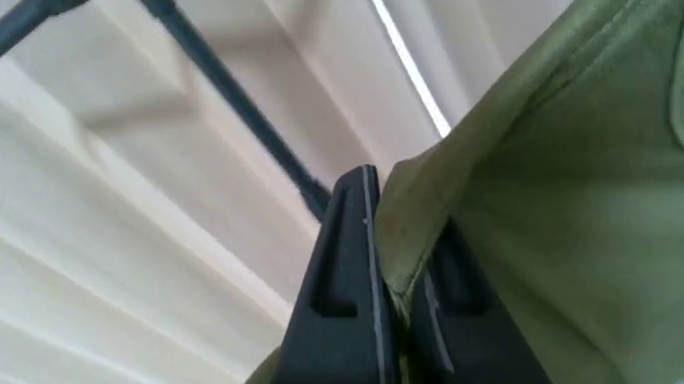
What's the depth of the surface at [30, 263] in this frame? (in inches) About 26.5 inches
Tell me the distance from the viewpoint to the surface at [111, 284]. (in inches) About 28.3 inches
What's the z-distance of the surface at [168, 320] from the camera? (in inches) About 31.7 inches
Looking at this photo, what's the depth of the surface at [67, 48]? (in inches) About 20.0 inches
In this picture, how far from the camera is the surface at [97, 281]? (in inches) About 27.8 inches
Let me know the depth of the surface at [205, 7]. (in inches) About 20.1 inches
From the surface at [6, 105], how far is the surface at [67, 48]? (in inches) About 4.6 inches
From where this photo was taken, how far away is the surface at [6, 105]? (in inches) About 21.3 inches
